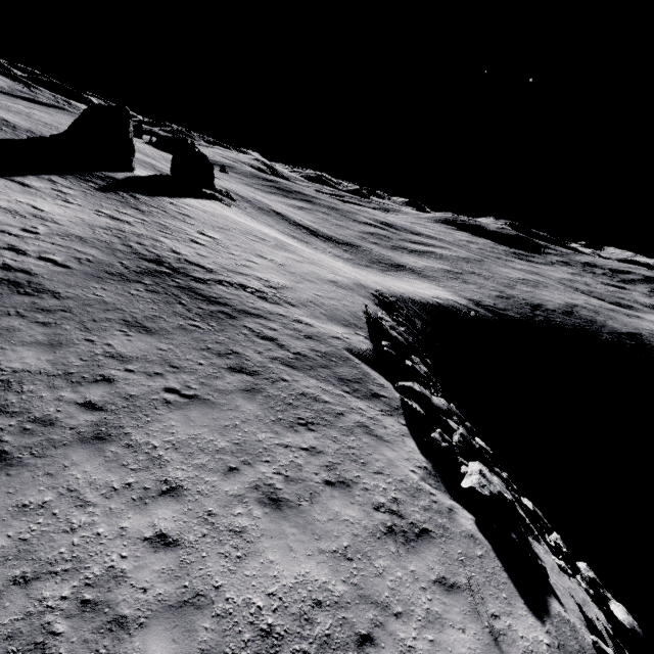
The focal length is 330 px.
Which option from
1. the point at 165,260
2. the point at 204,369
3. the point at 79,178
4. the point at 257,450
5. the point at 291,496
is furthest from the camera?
the point at 79,178

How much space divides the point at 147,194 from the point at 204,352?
86.7 ft

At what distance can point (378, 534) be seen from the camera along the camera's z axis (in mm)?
7410

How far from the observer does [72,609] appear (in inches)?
191

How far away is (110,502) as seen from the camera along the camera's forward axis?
6328 millimetres

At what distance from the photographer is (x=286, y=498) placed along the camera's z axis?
7.54 metres

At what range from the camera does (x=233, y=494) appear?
7234mm

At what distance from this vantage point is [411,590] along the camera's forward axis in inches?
260

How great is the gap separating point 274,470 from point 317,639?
3.34 meters

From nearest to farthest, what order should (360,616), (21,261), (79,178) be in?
(360,616) < (21,261) < (79,178)

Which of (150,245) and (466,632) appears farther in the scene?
(150,245)

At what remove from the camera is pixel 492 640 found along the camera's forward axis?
626 centimetres

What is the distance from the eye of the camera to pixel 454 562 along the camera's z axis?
24.4ft

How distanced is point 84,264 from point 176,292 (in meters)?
4.02

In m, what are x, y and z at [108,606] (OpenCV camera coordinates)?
(-3.33, 4.27, 4.99)

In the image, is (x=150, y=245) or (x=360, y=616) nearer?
(x=360, y=616)

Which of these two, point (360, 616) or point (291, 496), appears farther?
point (291, 496)

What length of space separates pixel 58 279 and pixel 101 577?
1167cm

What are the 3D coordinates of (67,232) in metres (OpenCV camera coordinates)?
(-13.28, -4.85, 16.77)

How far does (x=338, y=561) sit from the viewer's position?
6.61 meters

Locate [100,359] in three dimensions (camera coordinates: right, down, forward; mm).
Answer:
(-6733, 957, 9727)

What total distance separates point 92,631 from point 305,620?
319cm

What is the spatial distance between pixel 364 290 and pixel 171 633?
28004mm
